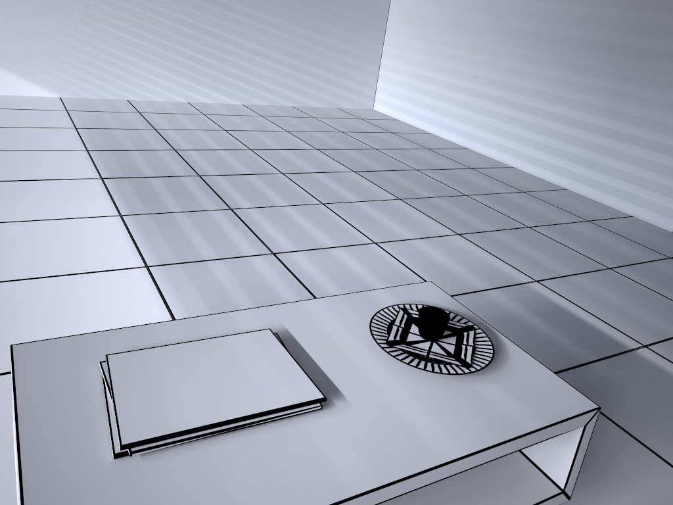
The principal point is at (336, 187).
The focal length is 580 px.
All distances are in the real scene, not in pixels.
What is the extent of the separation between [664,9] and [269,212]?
3118 millimetres

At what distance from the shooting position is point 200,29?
5854 mm

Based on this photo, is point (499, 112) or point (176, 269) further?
point (499, 112)

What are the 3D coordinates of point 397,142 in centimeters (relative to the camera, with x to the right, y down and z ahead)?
(60, -44, 562)

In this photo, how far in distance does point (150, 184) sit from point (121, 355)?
239 centimetres

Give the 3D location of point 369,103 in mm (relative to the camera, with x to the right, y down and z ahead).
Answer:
(411, -1045, 7171)

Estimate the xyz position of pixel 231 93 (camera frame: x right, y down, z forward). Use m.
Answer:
(-1.13, -1.02, 6.24)

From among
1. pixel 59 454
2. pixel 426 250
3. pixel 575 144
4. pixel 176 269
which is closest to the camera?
pixel 59 454

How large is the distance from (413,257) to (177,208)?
1.32 meters

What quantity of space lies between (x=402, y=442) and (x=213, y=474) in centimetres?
38

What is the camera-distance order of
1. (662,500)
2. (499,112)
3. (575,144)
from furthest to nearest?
(499,112)
(575,144)
(662,500)

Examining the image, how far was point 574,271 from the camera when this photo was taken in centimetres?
316

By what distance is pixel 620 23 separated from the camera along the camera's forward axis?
4362mm

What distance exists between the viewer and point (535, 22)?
198 inches

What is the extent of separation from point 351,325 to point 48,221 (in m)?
1.93

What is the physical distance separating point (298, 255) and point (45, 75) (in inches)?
147

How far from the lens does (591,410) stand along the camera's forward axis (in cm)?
135

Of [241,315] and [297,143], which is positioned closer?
[241,315]

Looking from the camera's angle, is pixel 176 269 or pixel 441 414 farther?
pixel 176 269

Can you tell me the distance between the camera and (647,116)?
4210mm

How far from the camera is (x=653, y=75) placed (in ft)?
13.6

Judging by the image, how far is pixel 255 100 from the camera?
6414mm

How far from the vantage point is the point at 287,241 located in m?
3.00
